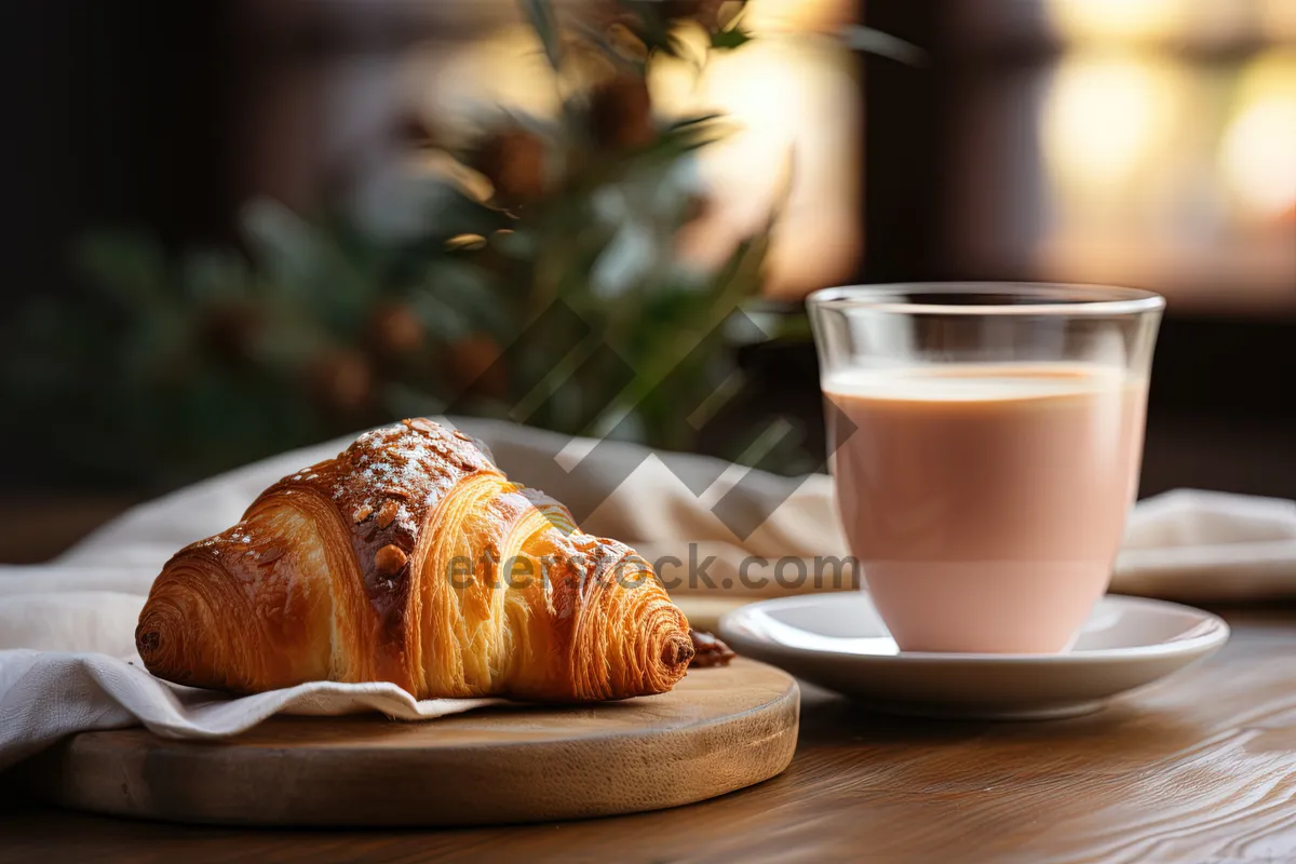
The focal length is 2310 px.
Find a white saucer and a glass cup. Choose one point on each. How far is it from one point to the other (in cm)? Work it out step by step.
White saucer: at (972, 682), depth ≈ 61.5 cm
Glass cup: at (984, 450), depth ≈ 64.6 cm
Gap across the image ≈ 6.2 cm
Depth gap = 64.6 − 61.5 = 3.1 cm
Total distance = √(gap across the image² + depth gap²) = √(6.2² + 3.1²) = 6.9 cm
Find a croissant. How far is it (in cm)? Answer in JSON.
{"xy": [415, 585], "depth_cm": 56.5}
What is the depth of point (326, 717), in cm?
55.6
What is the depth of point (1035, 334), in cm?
65.3
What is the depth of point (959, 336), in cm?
66.1
